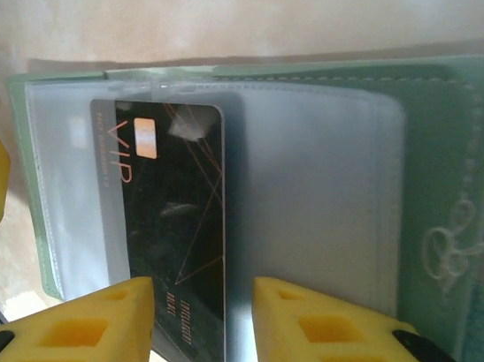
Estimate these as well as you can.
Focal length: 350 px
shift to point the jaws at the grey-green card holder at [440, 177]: Right by 0.04 m, up by 0.04 m.
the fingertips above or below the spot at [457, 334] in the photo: Above.
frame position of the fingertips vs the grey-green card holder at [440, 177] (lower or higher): Lower.
